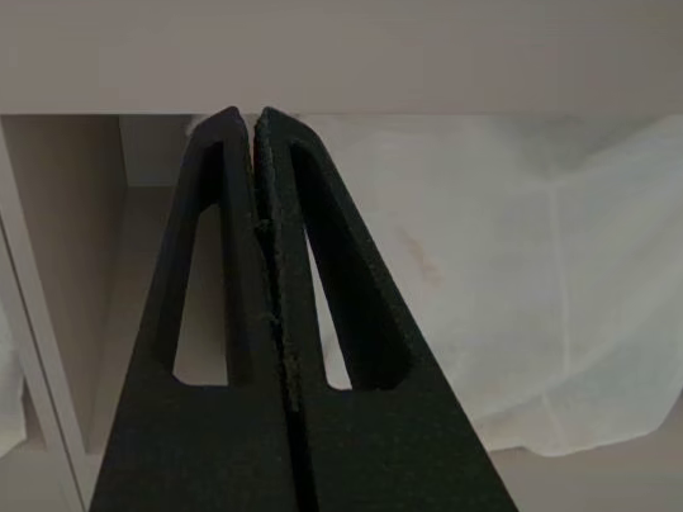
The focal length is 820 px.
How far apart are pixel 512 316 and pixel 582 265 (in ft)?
0.220

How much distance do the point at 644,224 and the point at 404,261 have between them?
175 mm

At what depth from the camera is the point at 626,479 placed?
2.591ft

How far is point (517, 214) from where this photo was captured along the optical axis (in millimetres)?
651

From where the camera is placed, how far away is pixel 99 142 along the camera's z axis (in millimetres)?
742

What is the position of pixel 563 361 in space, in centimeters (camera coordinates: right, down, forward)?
(17.5, 8.4, 72.4)

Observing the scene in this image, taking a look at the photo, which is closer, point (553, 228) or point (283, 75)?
point (283, 75)

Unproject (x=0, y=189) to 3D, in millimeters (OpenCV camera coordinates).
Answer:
(-205, -39, 469)

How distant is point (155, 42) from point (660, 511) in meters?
0.670

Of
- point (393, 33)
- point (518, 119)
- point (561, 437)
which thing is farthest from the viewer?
point (561, 437)

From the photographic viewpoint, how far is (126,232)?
0.878 m

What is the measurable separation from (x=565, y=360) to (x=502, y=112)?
0.329 meters

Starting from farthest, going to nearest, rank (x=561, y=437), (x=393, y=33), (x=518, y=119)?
(x=561, y=437), (x=518, y=119), (x=393, y=33)

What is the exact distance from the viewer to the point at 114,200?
830 millimetres

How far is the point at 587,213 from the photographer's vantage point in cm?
65.5

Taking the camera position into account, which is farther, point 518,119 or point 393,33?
point 518,119

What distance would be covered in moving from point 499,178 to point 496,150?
0.026 meters

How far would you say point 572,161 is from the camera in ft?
2.060

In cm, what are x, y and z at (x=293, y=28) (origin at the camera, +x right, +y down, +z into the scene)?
(-2.3, -11.1, 39.4)

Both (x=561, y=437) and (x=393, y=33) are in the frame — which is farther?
(x=561, y=437)

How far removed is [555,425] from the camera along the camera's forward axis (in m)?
0.762

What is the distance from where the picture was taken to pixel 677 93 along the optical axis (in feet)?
1.491

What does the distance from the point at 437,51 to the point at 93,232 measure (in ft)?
1.356
